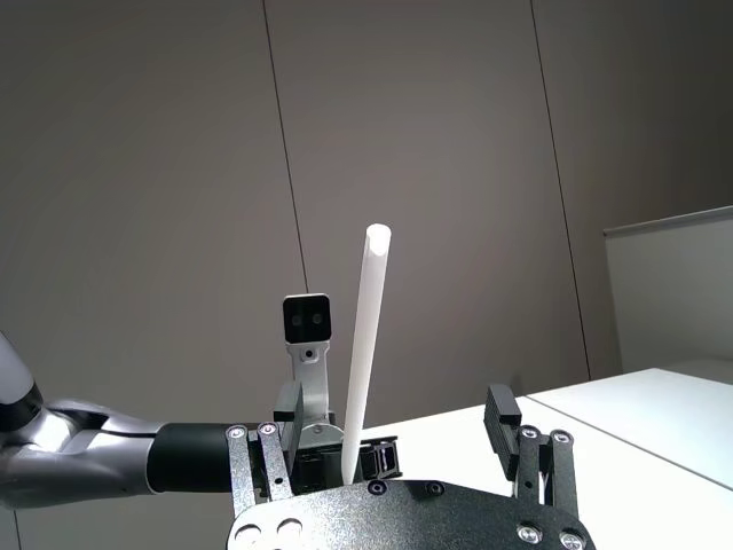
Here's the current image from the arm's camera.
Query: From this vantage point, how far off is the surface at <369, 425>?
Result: Looks like 154.8 centimeters.
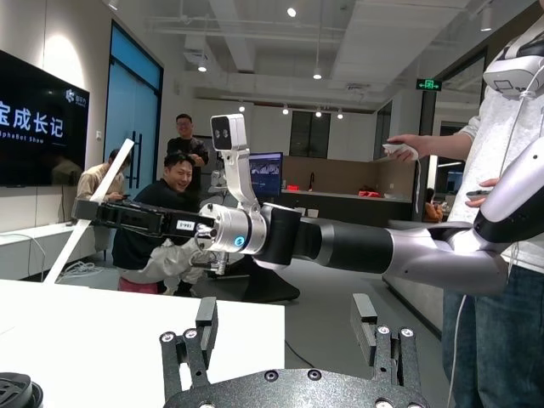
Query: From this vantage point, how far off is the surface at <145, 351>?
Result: Looks like 62.0 centimeters.
